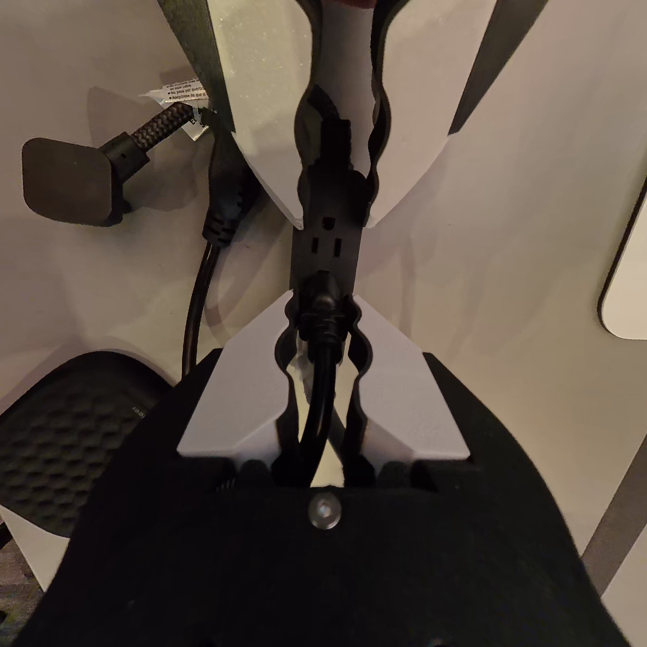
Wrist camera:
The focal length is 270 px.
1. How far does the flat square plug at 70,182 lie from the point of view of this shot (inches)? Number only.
4.8
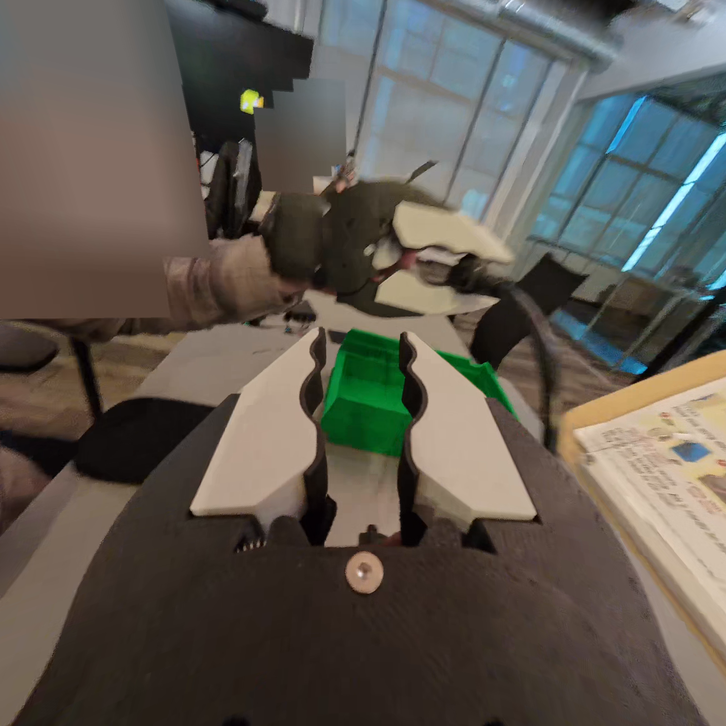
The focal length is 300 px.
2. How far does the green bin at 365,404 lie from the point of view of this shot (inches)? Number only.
16.1
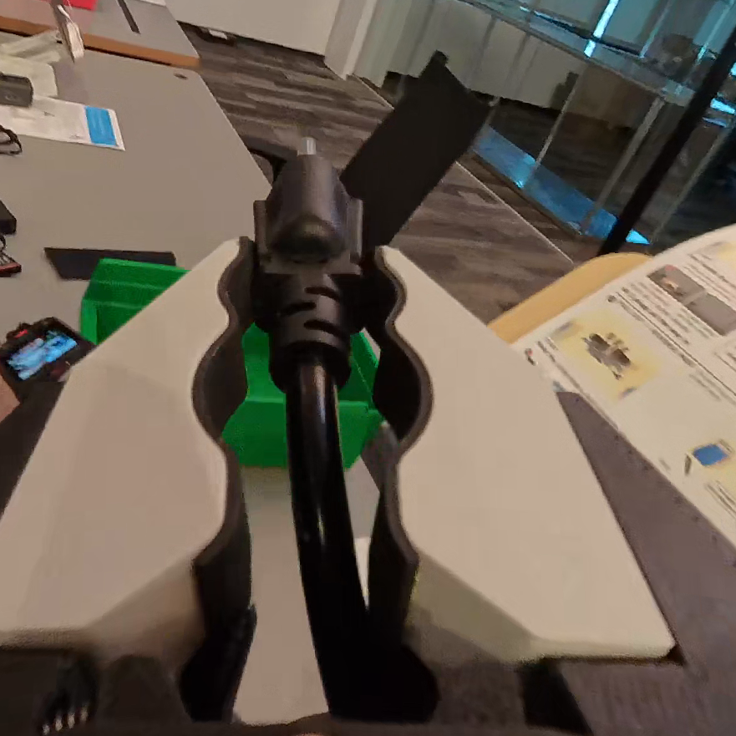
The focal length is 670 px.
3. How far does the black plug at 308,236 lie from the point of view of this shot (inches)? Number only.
5.0
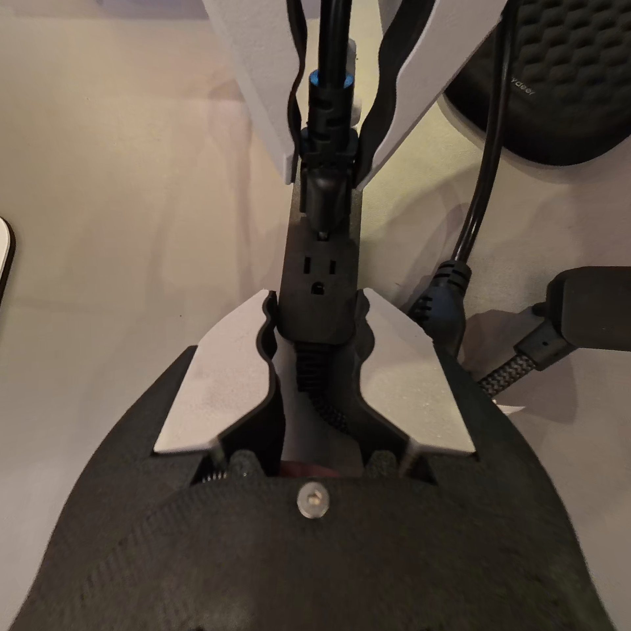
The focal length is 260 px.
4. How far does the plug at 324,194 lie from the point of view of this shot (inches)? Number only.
4.3
